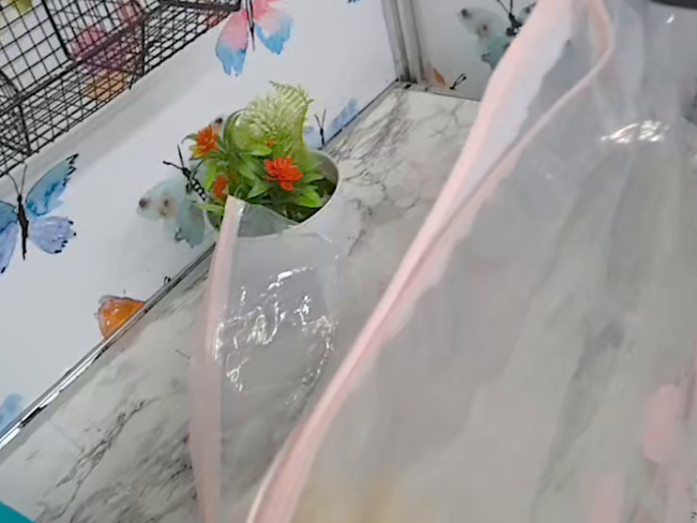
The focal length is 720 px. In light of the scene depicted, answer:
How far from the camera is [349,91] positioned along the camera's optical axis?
0.945 metres

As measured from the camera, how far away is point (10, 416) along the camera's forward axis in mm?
689

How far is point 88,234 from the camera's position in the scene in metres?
0.710

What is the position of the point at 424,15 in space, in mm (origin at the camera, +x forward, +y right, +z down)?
(939, 93, -299)

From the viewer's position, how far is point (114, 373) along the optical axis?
66.8 cm

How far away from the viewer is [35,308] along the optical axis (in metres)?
0.686

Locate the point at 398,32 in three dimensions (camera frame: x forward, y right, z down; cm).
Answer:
(95.6, 6.1, -28.4)

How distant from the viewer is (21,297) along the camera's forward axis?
0.669 meters

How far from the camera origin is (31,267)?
2.192 ft

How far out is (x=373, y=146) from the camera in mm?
864

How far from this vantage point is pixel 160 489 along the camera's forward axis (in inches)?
22.57

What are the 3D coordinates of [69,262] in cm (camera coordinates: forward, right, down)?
(70.2, -28.7, 0.1)
